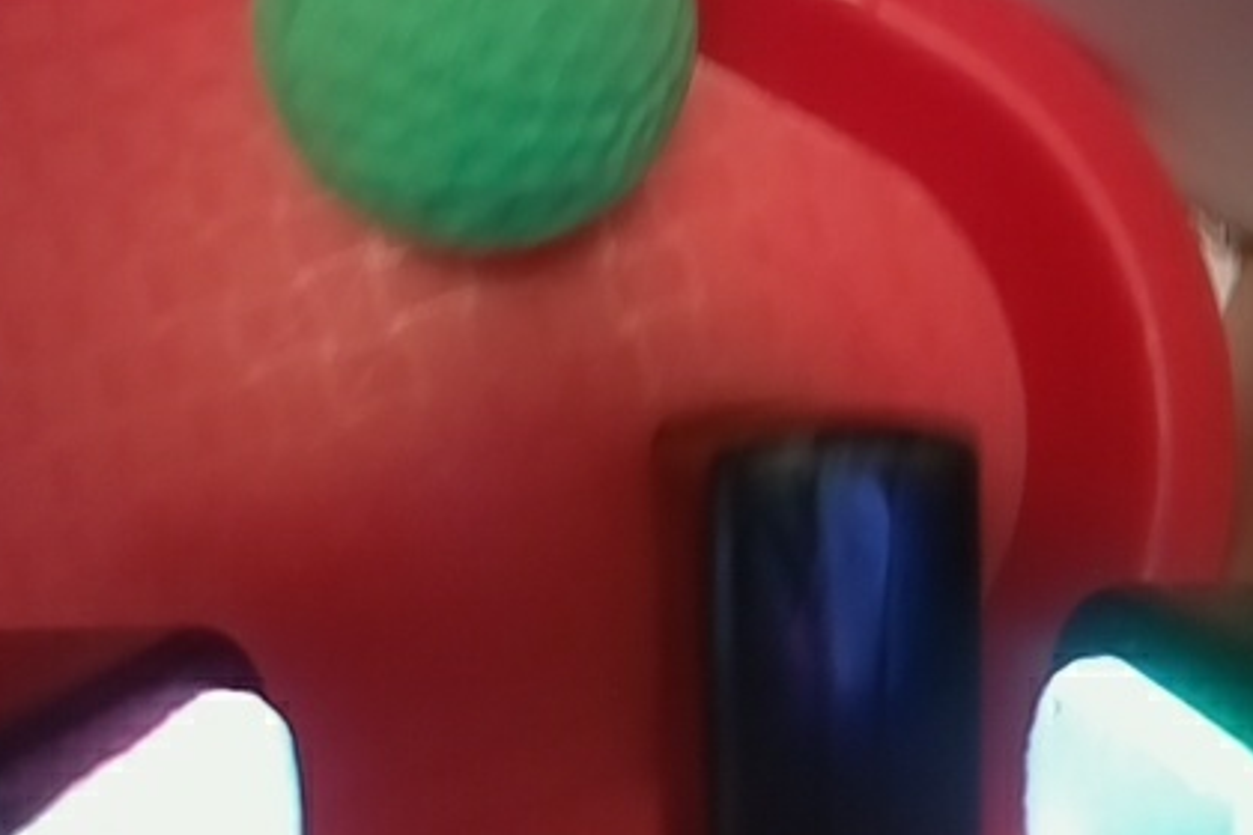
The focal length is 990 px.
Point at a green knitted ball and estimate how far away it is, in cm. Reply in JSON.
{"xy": [475, 7], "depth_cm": 7.4}
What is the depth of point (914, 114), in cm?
11.0
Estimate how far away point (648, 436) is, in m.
0.116
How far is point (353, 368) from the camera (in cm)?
11.1
